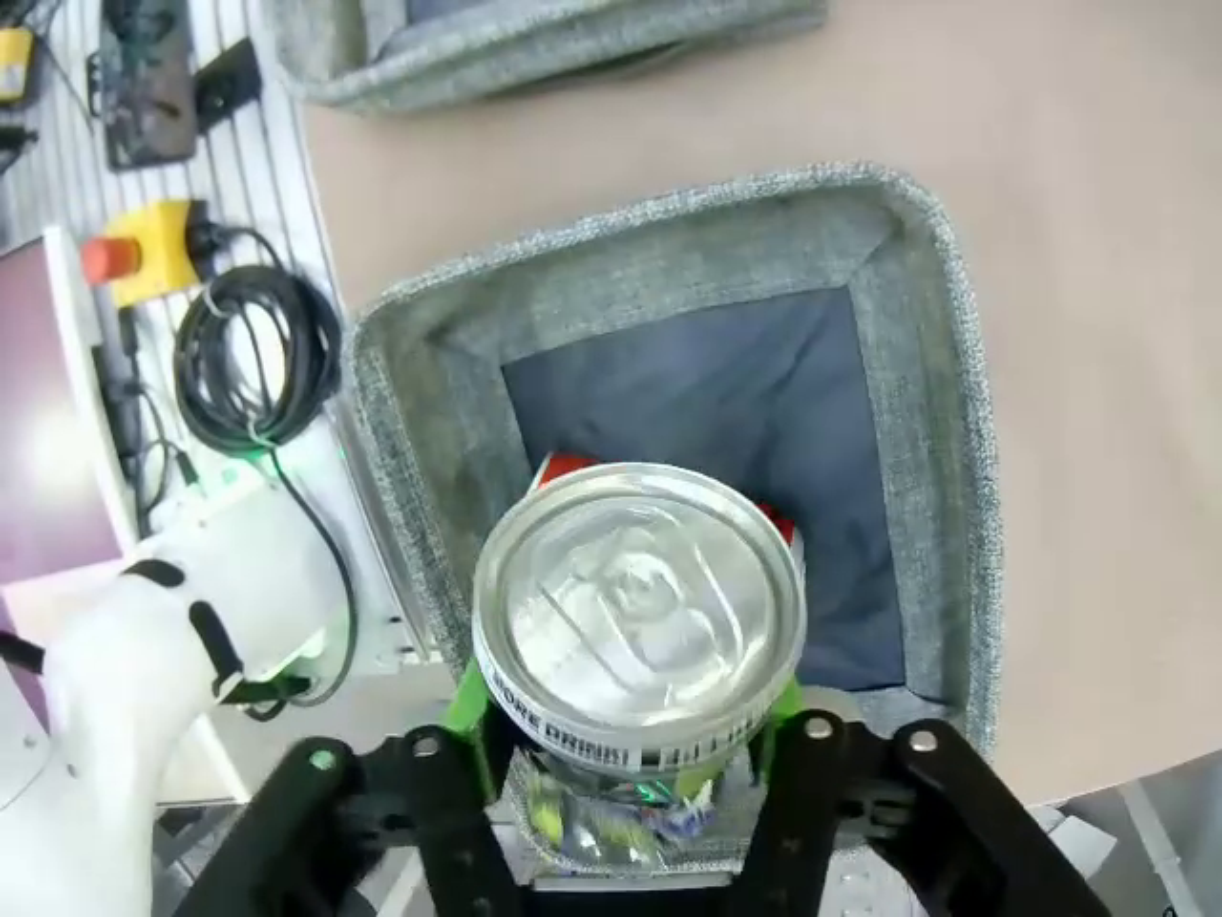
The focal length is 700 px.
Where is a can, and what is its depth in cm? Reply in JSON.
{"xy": [638, 639], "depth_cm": 11.0}
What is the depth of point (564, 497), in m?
0.126
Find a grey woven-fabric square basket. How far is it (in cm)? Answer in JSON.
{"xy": [854, 230], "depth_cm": 25.6}
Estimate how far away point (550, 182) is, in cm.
28.8
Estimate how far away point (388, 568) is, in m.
0.532
